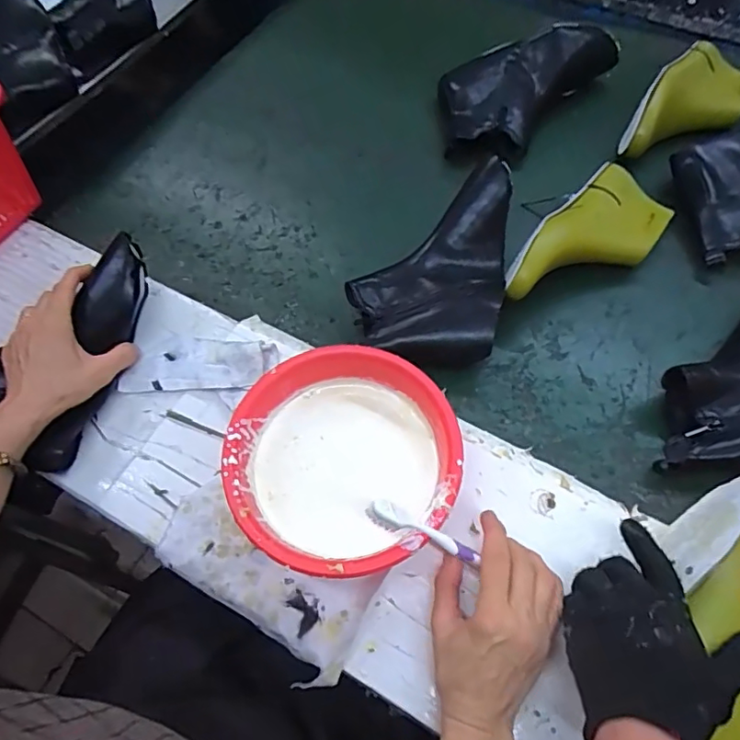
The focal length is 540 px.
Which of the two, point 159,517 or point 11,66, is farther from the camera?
point 11,66

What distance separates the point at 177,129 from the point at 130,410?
45.9cm

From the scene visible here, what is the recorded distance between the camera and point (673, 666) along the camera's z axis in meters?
0.327

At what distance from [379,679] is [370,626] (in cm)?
4.1

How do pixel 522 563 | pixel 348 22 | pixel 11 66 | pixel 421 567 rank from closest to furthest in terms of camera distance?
pixel 522 563 → pixel 421 567 → pixel 11 66 → pixel 348 22

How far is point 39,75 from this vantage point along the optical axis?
795 millimetres

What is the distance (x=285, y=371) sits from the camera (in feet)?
1.557

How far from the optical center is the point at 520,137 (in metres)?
0.735

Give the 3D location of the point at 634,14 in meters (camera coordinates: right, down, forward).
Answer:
(0.407, -0.542, 0.857)

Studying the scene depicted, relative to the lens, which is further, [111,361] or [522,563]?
[111,361]

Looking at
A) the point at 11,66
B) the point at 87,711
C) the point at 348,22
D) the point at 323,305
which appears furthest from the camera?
the point at 348,22

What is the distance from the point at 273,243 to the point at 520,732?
58.3cm

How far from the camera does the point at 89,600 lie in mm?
1185

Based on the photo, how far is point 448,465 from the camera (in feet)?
1.404

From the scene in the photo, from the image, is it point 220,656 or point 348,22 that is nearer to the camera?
point 220,656

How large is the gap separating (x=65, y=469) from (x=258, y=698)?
28.3 cm

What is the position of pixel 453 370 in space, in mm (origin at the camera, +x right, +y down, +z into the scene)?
(91, 2, 581)

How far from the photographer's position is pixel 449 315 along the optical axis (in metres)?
0.566

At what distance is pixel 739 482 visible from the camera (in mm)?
410

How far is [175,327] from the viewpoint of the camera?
0.594 m

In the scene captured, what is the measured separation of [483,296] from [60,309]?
0.421 m

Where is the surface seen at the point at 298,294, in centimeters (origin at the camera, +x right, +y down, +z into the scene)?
(-8.6, -8.9, 65.8)

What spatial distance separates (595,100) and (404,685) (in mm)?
811
